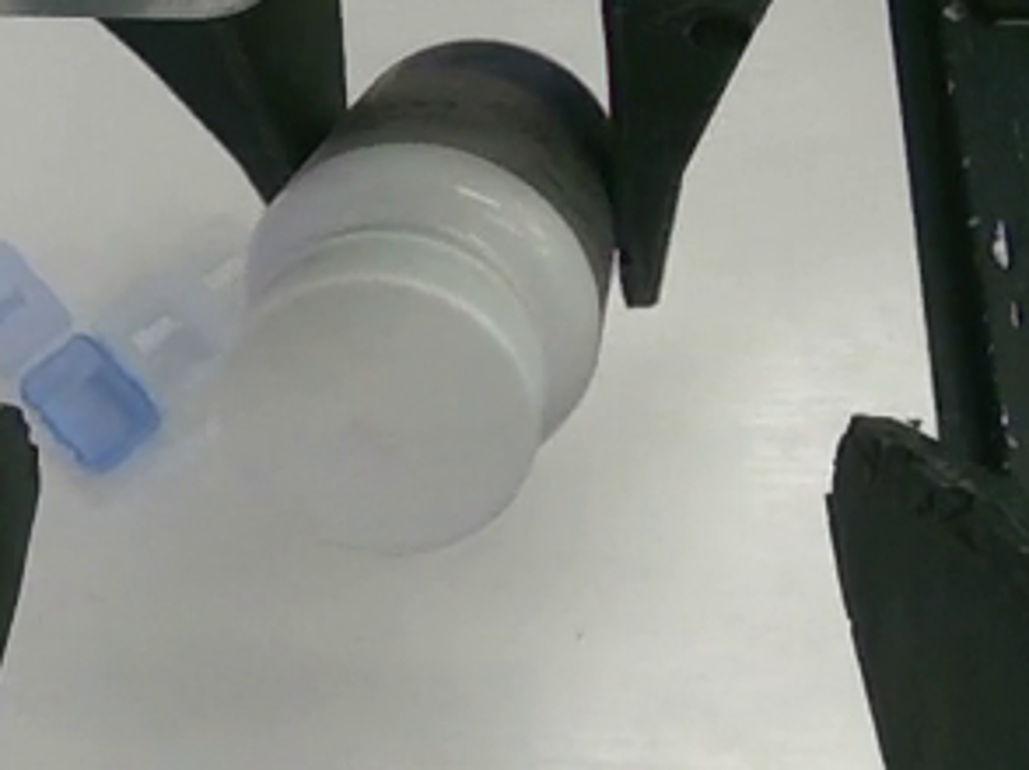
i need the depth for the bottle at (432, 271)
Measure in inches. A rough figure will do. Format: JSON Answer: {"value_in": 6}
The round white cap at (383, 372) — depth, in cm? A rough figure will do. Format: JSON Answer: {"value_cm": 16}
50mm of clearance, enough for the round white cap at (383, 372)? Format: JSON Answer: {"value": true}
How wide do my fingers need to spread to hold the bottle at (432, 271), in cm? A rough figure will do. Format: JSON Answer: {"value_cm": 5}
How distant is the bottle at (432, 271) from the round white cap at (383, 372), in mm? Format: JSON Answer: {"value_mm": 13}
